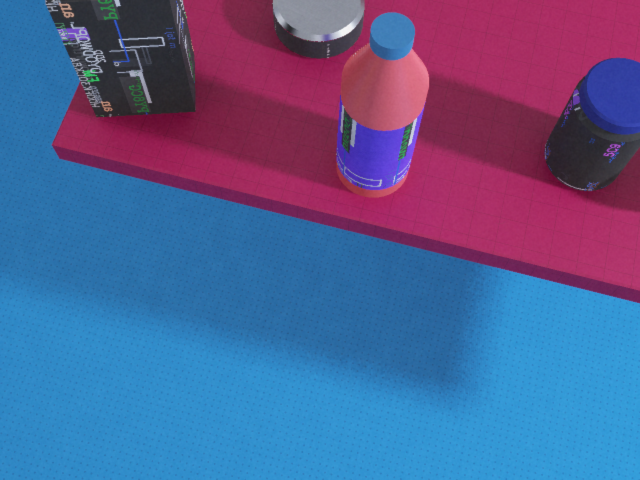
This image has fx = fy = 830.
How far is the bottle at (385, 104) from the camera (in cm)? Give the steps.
True size ≈ 6.2 cm
Endpoints: (340, 102), (423, 107)
Size in the image = √((423 - 340)² + (107 - 102)²) = 83 px
Depth = focal length · true size / size in the image = 830 · 6.2 / 83 = 62.0 cm
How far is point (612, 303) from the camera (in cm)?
137.9
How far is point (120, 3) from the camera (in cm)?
60.9
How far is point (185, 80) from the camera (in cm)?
70.5
